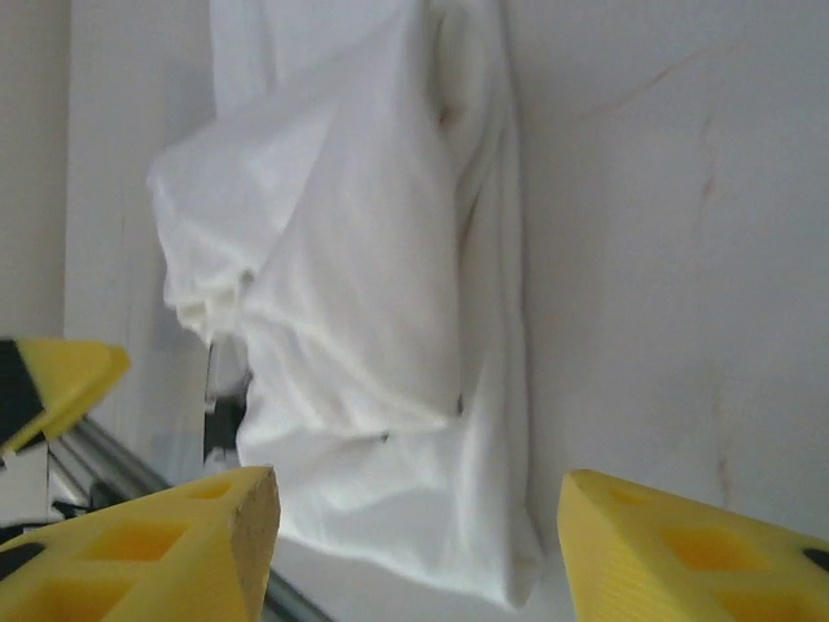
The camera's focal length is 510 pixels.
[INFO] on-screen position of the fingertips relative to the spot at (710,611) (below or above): above
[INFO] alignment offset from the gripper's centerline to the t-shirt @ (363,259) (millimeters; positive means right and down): (-15, -22)
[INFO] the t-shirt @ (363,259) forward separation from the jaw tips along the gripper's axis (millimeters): 62
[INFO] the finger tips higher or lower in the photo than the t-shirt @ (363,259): lower
